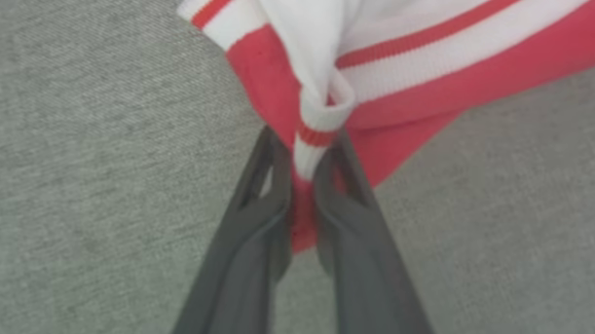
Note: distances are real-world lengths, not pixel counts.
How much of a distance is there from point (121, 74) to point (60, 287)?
6.3 centimetres

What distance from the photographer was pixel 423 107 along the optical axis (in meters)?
0.134

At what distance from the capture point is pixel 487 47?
130mm

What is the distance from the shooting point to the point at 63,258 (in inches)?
5.70

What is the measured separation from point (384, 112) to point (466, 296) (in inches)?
2.37

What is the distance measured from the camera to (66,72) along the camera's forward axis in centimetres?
14.5

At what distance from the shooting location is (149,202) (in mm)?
143

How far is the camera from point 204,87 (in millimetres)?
143

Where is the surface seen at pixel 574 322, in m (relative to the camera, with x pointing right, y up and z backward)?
(0.083, -0.046, -0.144)

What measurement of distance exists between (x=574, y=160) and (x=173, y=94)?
0.122 meters

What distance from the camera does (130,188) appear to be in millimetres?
143

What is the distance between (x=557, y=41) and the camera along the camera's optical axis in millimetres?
130

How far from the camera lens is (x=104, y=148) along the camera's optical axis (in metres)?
0.144

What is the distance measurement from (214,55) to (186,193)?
41 millimetres

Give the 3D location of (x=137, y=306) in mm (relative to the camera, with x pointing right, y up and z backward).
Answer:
(-45, -39, -145)

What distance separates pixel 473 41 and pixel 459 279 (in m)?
0.070

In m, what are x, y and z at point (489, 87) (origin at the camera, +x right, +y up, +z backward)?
(0.056, 0.023, -0.135)
